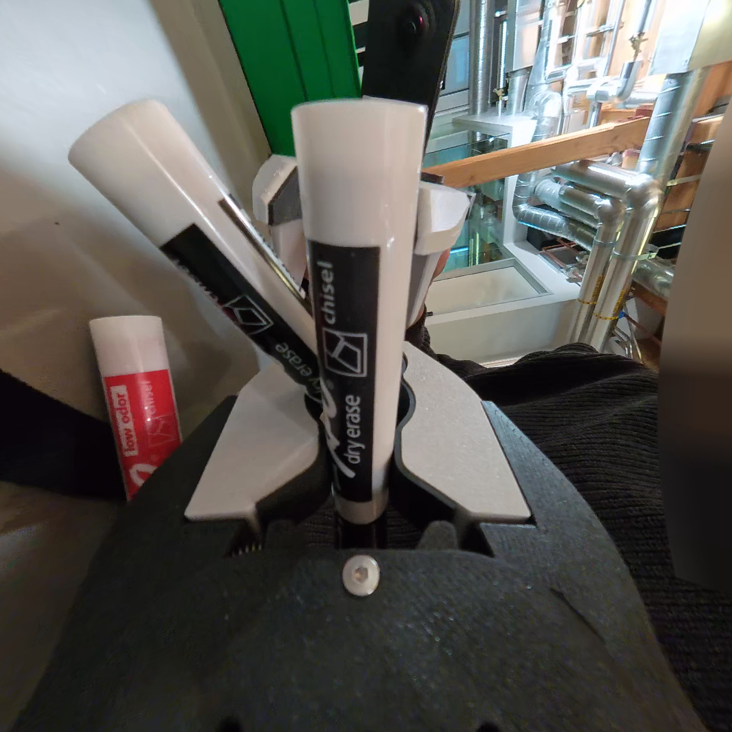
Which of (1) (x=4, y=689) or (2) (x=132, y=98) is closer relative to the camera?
(1) (x=4, y=689)

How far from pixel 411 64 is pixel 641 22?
3.140 meters

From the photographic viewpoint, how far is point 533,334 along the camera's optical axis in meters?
3.220

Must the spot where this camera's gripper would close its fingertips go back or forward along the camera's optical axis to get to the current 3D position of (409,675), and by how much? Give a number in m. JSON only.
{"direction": "back", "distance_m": 0.104}

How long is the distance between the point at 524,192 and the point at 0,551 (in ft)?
14.792

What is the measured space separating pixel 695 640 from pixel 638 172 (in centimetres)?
307.3

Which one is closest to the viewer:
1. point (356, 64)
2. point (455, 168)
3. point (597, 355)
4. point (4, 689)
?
point (4, 689)

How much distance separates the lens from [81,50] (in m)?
0.116

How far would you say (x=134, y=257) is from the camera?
0.408ft

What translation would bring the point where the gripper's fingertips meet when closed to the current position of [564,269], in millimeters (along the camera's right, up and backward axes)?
(2122, 1020, -3137)

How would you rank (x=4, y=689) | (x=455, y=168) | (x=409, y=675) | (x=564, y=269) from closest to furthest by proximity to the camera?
1. (x=409, y=675)
2. (x=4, y=689)
3. (x=455, y=168)
4. (x=564, y=269)

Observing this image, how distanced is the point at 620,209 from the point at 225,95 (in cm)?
294.2

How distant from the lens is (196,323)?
157mm

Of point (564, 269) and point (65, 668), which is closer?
point (65, 668)

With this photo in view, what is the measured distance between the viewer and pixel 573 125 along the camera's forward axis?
328.2cm

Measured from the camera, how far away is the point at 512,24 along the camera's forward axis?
144.96 inches

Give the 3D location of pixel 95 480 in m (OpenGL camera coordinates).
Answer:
(-0.082, -0.035, -0.093)

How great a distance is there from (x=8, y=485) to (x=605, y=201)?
3190 mm

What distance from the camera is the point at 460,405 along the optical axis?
9.2 cm

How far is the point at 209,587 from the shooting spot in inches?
1.91

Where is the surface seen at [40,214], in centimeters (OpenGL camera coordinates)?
(-9.8, 4.6, -9.3)

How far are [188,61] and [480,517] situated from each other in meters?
0.287

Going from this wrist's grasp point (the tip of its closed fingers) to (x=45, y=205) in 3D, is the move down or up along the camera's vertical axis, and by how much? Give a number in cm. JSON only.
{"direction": "up", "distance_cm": 4.1}

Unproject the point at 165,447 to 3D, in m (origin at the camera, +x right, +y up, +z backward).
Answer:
(-0.065, -0.026, -0.099)

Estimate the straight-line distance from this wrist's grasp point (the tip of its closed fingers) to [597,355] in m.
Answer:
0.313

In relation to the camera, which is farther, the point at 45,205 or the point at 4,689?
the point at 45,205

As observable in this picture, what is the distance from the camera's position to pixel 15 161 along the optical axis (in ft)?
0.290
